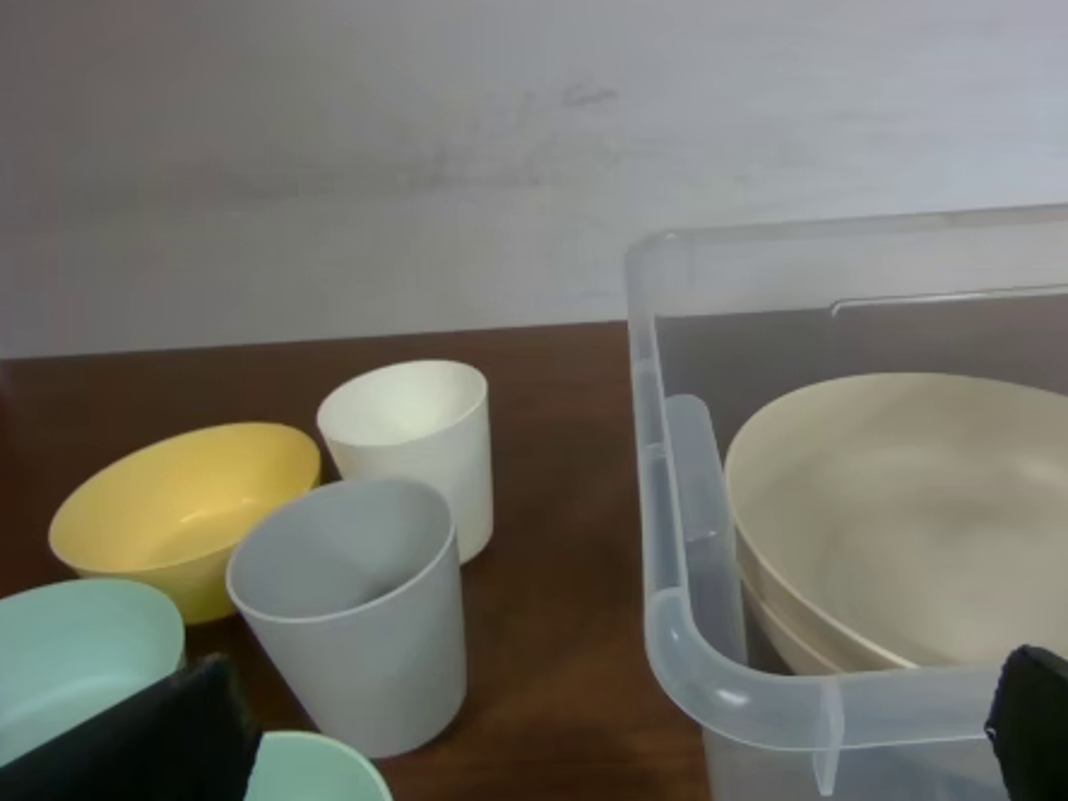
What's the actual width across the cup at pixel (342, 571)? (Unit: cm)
About 6.8 centimetres.

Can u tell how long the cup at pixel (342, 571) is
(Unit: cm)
Around 9.9 centimetres, longest side.

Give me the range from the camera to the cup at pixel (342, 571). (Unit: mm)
299 millimetres from the camera.

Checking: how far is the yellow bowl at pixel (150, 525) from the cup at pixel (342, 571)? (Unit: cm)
Estimated: 16.8 centimetres.

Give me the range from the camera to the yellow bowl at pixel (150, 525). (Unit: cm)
39.7 centimetres from the camera.

